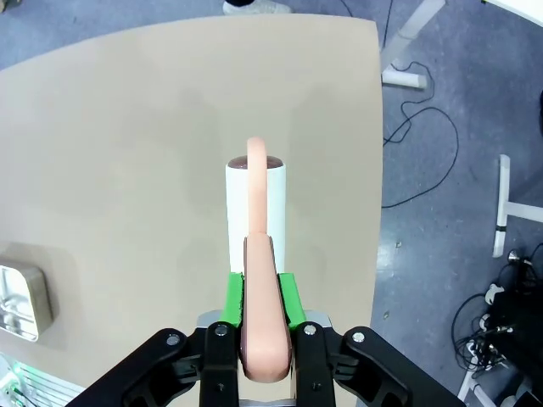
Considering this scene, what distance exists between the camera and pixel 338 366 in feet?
0.326

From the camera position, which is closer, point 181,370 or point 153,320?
point 181,370

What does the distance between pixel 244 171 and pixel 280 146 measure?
187 millimetres

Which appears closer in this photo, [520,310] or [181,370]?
[181,370]

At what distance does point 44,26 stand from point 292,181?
5.970 feet

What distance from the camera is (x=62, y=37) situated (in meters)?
1.161

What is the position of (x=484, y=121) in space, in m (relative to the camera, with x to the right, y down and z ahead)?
(0.936, -0.388, 1.105)

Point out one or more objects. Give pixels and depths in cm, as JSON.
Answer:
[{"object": "lint roller", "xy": [255, 203], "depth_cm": 17.9}, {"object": "steel pan", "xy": [18, 301], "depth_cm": 41.3}]

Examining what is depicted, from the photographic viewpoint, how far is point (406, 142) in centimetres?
113.4

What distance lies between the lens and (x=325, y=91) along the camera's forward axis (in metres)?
0.358

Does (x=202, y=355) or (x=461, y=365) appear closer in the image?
(x=202, y=355)

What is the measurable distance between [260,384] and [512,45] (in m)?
1.765

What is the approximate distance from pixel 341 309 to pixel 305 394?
33.5cm

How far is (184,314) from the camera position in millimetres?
400

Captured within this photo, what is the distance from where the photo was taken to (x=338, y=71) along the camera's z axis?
0.354 m

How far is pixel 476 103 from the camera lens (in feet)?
3.603

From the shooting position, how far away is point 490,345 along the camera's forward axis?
1.063 m

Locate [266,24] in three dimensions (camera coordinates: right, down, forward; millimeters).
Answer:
(-8, -240, 350)
